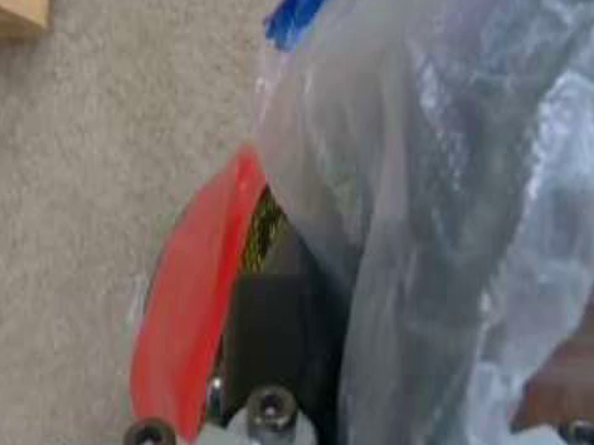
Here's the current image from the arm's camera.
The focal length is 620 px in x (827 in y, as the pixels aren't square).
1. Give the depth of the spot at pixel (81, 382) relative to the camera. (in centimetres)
In camera coordinates, the spot at pixel (81, 382) has a depth of 36.5 cm.
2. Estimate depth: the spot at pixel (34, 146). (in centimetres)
The picture puts the spot at pixel (34, 146) at a depth of 37.5 cm.
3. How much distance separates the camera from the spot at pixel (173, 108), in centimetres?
The range from the camera to the spot at pixel (173, 108) is 39.9 cm.
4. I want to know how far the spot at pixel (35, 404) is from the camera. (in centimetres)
The spot at pixel (35, 404) lies at roughly 35.8 cm from the camera.
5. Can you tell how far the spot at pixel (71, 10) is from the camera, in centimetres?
From the lens, the spot at pixel (71, 10) is about 39.0 cm away.
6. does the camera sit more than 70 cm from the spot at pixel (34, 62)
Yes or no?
No
